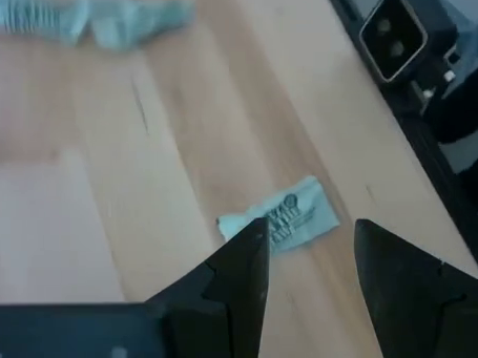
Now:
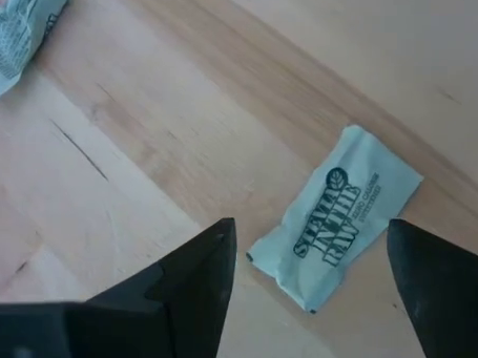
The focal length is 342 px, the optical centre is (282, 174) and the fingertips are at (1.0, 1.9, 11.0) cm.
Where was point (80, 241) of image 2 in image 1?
[106, 158]
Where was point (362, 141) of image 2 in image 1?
[314, 186]
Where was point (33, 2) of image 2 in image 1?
[164, 14]
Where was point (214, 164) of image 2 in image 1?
[220, 157]
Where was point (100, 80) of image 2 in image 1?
[176, 75]
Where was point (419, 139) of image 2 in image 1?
[343, 203]
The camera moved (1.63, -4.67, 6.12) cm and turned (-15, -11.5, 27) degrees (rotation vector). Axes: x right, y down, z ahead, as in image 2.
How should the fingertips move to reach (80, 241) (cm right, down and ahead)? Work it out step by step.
In image 1: (106, 158)
Lens distortion: small
Without the rotation = (106, 158) rotated by (15, 11.5, -27) degrees = (173, 136)
Parallax in y = 136 - 241 = -105 px
Pixels from centre = 136 - 174 = -38 px
Depth = (focal length * move down - pixels from centre * move ahead) / parallax = (342 * (-4.67) - (-38) * 6.12) / (-105) = (-1597.14 - (-232.56)) / (-105) = -1364.58 / (-105) = 13.0 cm
Right of the camera = (x - centre x) * depth / focal length = (80 - 282) * 13.0 / 342 = -7.7 cm
Down from the camera = (y - centre y) * depth / focal length = (241 - 174) * 13.0 / 342 = 2.5 cm
Offset = (right, down, depth) - fingertips = (-7.7, 2.5, 13.0) - (1.0, 1.9, 11.0) = (-8.7, 0.6, 2.0) cm
If I closed now, would that point be between the fingertips? no
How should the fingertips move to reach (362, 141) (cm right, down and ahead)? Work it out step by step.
In image 1: (314, 186)
Lens distortion: small
Without the rotation = (314, 186) rotated by (15, 11.5, -27) degrees = (366, 63)
Parallax in y = 63 - 141 = -78 px
Pixels from centre = 63 - 174 = -111 px
Depth = (focal length * move down - pixels from centre * move ahead) / parallax = (342 * (-4.67) - (-111) * 6.12) / (-78) = (-1597.14 - (-679.32)) / (-78) = -917.82 / (-78) = 11.8 cm
Right of the camera = (x - centre x) * depth / focal length = (362 - 282) * 11.8 / 342 = 2.8 cm
Down from the camera = (y - centre y) * depth / focal length = (141 - 174) * 11.8 / 342 = -1.1 cm
Offset = (right, down, depth) - fingertips = (2.8, -1.1, 11.8) - (1.0, 1.9, 11.0) = (1.8, -3.0, 0.8) cm
If I closed now, would that point be between the fingertips? no
